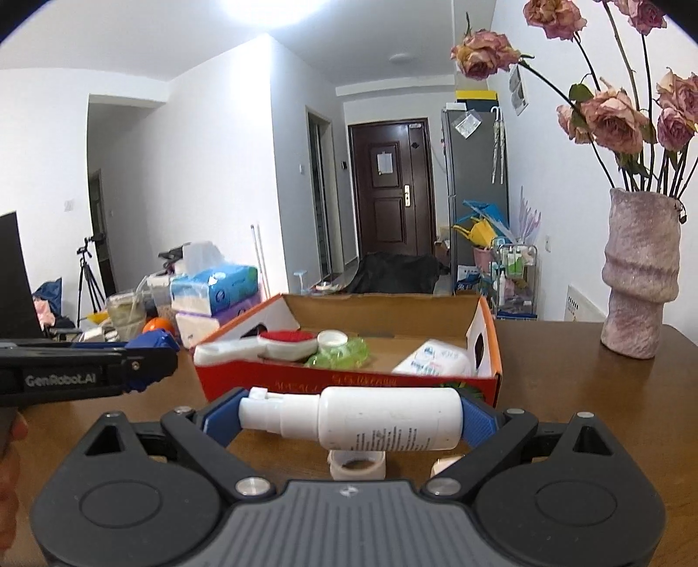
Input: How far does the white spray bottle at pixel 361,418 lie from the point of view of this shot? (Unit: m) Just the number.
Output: 0.11
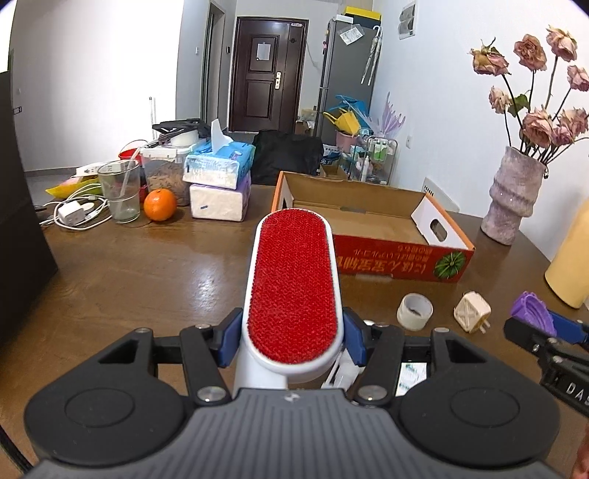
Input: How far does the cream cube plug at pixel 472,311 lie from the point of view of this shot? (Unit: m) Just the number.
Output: 0.31
